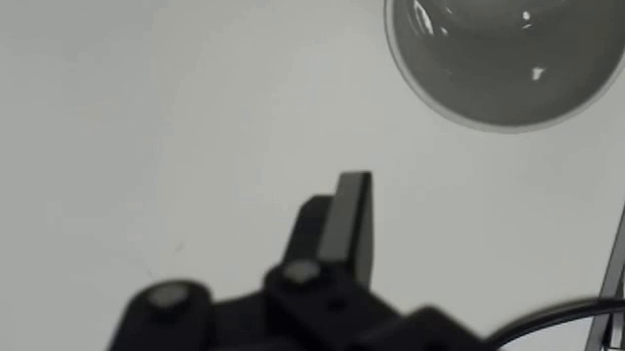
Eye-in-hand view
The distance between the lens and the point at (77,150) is 42cm.
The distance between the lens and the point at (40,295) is 48cm.
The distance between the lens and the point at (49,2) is 38cm.
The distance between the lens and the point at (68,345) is 50cm.
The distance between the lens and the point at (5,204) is 45cm.
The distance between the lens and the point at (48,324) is 49cm.
